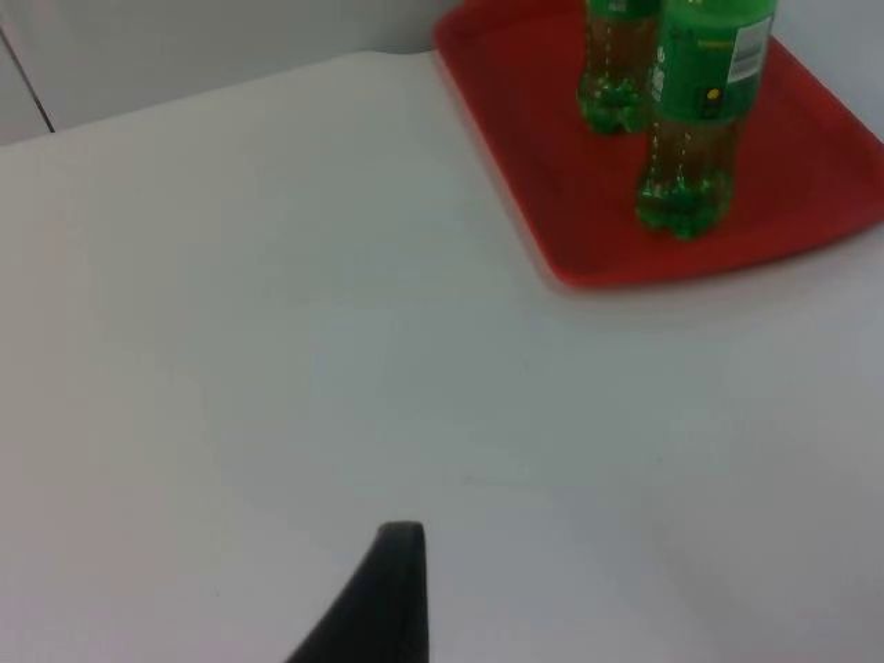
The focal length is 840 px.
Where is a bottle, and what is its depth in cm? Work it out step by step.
Pixel: (713, 40)
Edge pixels: (653, 106), (742, 121)
Apparent size = √((742 - 653)² + (121 - 106)²) = 90 px
True size ≈ 5.2 cm
Distance = focal length · true size / apparent size = 840 · 5.2 / 90 = 48.5 cm
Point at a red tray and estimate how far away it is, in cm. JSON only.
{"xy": [811, 165], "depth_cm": 60.7}
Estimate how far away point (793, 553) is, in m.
0.42
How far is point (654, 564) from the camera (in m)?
0.42
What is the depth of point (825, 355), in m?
0.50
